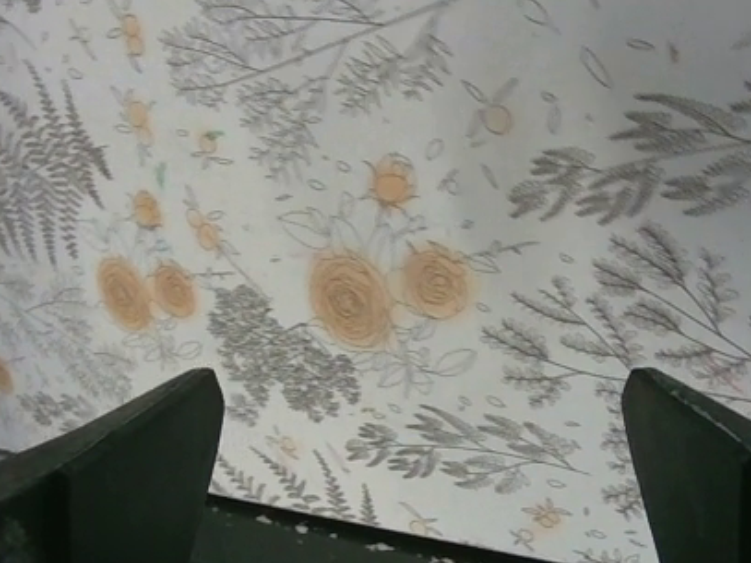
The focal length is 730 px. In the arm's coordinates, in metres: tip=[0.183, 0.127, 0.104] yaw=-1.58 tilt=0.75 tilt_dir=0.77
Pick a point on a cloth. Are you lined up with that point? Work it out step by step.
Cloth: pixel (382, 120)
Spot straight below the gripper: (590, 261)
Error right in the image ≈ -0.075 m
Error up in the image ≈ 0.038 m
Image right, in the arm's axes = (cos(yaw), sin(yaw)) = (cos(-1.58), sin(-1.58)) = (-0.009, -1.000)
Image up, in the arm's axes = (-sin(yaw), cos(yaw)) = (1.000, -0.009)
Move = error right × image right + error up × image up = -0.075 × (-0.009, -1.000) + 0.038 × (1.000, -0.009) = (0.039, 0.075) m
Target = tip + move = (0.183, 0.127) + (0.039, 0.075) = (0.222, 0.202) m
Length of the move = √(0.039² + 0.075²) = 0.085 m
Lined up (within 0.02 m)? 0.085 ≥ 0.02, so no
